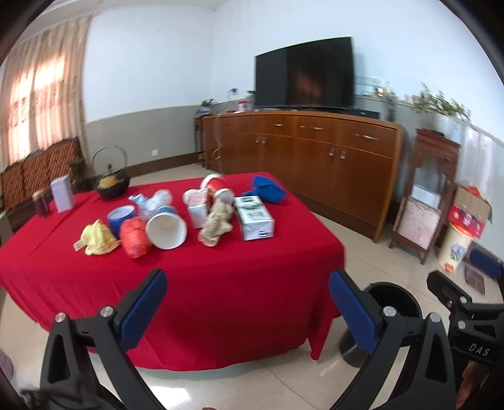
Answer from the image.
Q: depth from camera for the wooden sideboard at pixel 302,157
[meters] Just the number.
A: 1.368
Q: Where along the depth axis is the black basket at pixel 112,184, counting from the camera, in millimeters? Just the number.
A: 546
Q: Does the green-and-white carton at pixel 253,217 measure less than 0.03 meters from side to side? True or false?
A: false
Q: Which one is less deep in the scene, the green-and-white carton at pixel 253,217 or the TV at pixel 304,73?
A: green-and-white carton
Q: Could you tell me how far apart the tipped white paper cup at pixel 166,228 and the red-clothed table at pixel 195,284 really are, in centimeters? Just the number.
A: 11.2
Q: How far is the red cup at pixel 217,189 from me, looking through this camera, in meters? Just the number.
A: 0.469
